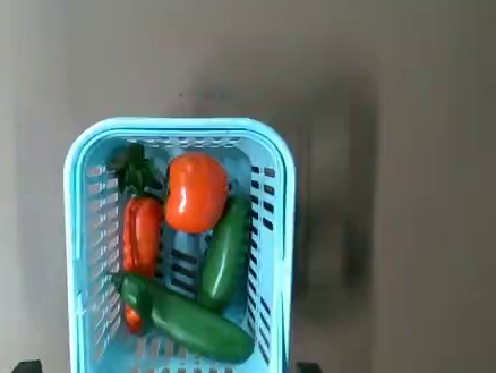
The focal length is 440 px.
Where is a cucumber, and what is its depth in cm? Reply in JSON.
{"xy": [201, 330], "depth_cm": 47.1}
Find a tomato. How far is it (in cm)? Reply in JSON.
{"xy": [198, 177], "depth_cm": 45.4}
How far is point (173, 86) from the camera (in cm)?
50.9
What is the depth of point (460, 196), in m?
0.532
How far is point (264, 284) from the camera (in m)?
0.441
